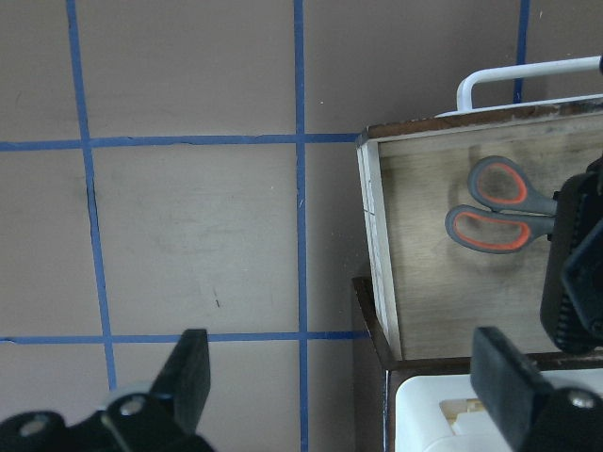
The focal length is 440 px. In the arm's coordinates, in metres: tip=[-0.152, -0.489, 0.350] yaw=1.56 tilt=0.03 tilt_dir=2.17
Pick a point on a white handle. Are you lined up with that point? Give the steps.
White handle: pixel (577, 65)
Where the gripper would land: (319, 200)
Gap right in the image: about 0.200 m
Gap up in the image: about 0.123 m
Image right, in the arm's axes = (cos(yaw), sin(yaw)) = (cos(1.56), sin(1.56)) = (0.011, 1.000)
Image up, in the arm's axes = (-sin(yaw), cos(yaw)) = (-1.000, 0.011)
Move = gap right * image right + gap up * image up = 0.200 * (0.011, 1.000) + 0.123 * (-1.000, 0.011) = (-0.121, 0.201) m
Goal = tip + move = (-0.152, -0.489) + (-0.121, 0.201) = (-0.273, -0.288) m
Length of the move = sqrt((-0.121)^2 + 0.201^2) = 0.235 m
Lined up (within 0.02 m)? 0.235 >= 0.02, so no
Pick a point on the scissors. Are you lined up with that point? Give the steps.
Scissors: pixel (526, 200)
Where the gripper would land: (319, 200)
Gap right in the image: about 0.177 m
Gap up in the image: about 0.015 m
Image right, in the arm's axes = (cos(yaw), sin(yaw)) = (cos(1.56), sin(1.56)) = (0.011, 1.000)
Image up, in the arm's axes = (-sin(yaw), cos(yaw)) = (-1.000, 0.011)
Move = gap right * image right + gap up * image up = 0.177 * (0.011, 1.000) + 0.015 * (-1.000, 0.011) = (-0.013, 0.177) m
Goal = tip + move = (-0.152, -0.489) + (-0.013, 0.177) = (-0.165, -0.312) m
Length of the move = sqrt((-0.013)^2 + 0.177^2) = 0.177 m
Lined up (within 0.02 m)? 0.177 >= 0.02, so no
